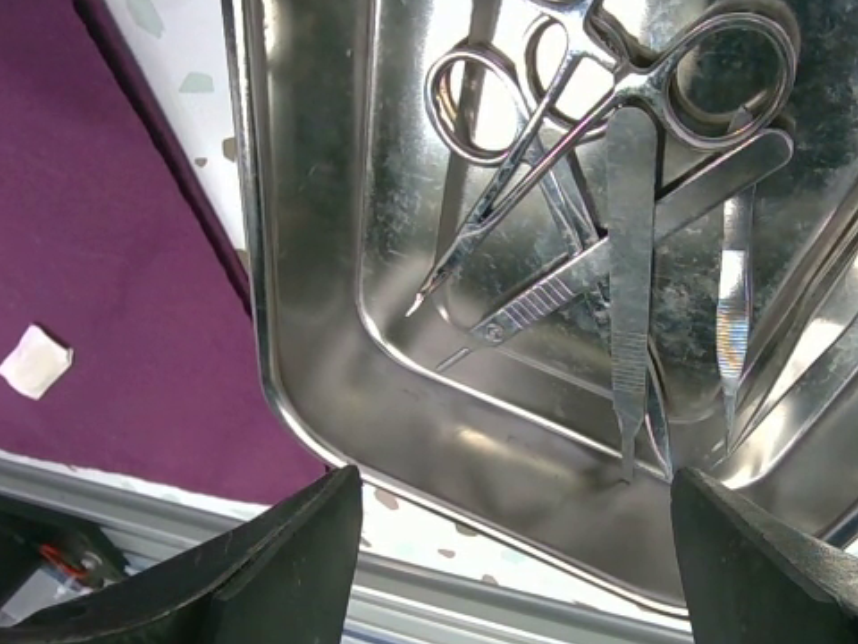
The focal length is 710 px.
(1) Tell me the sideways offset of the scissors at (569,9) relative to the end effector. Report lengths in mm. Reply in plain English.
Solution: Maybe 11 mm right.
(2) Tell me the sideways offset of the white scrap at (36,364) relative to the end effector. Report lengths in mm. Reply in plain English.
Solution: Maybe 237 mm left.
(3) Tell me the sideways offset of the tray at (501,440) relative to the end effector. Report lengths in mm. Reply in plain English.
Solution: Maybe 6 mm left.
(4) Tell me the sideways offset of the maroon cloth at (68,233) relative to the end effector. Report lengths in mm. Reply in plain English.
Solution: Maybe 168 mm left.
(5) How far forward along the gripper's pointing direction does the maroon cloth sit relative to the gripper's fingertips? Report lengths in mm. Reply in plain English.
Solution: 131 mm along the approach axis.
(6) Please report the distance between the lens and the tray. Report lengths in mm. Reply in plain English.
Solution: Estimated at 244 mm.
(7) Advance the TCP 160 mm along its approach direction: would it remain short of the scissors at (569,9)? Answer yes or no.
Solution: No
